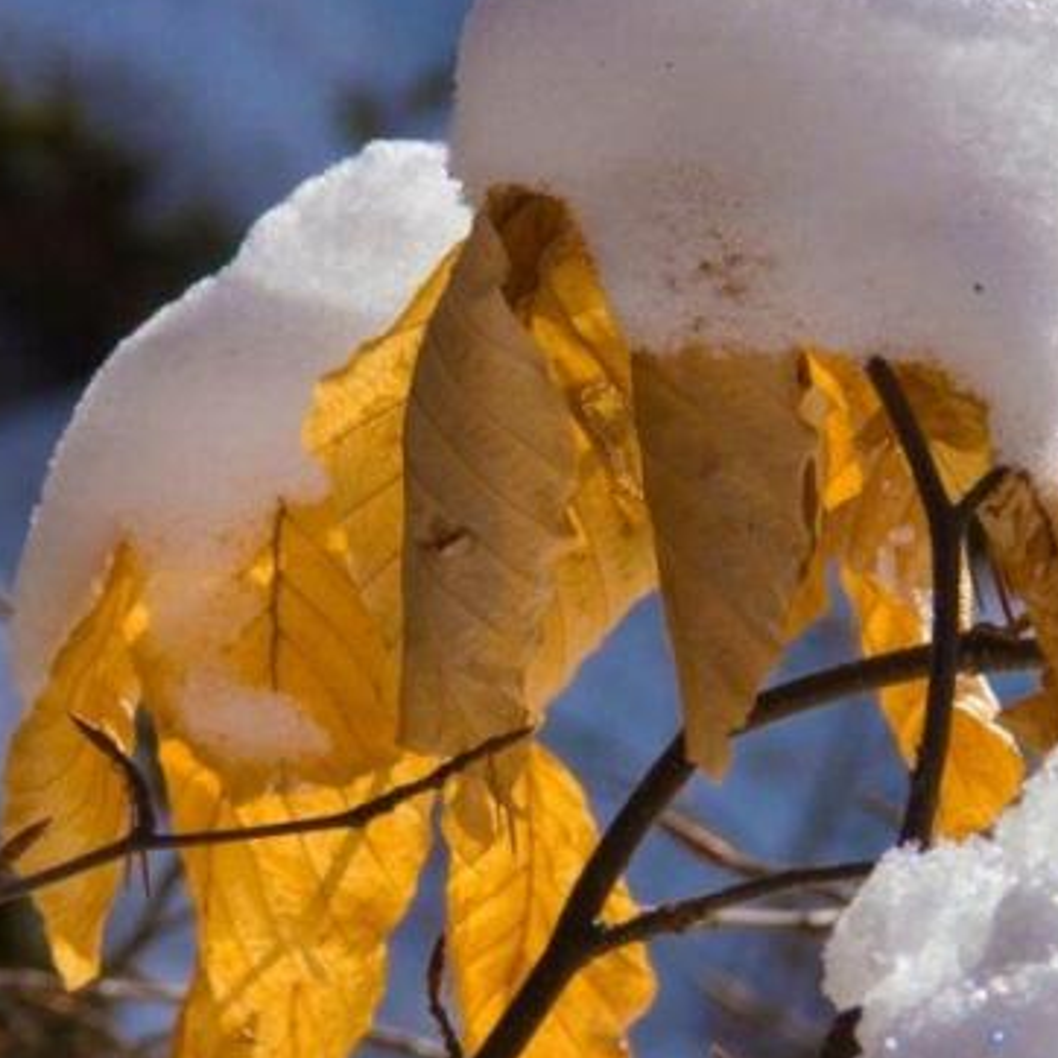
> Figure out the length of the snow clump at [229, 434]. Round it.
8 centimeters.
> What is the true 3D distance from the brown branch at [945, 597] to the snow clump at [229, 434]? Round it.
12 centimeters.
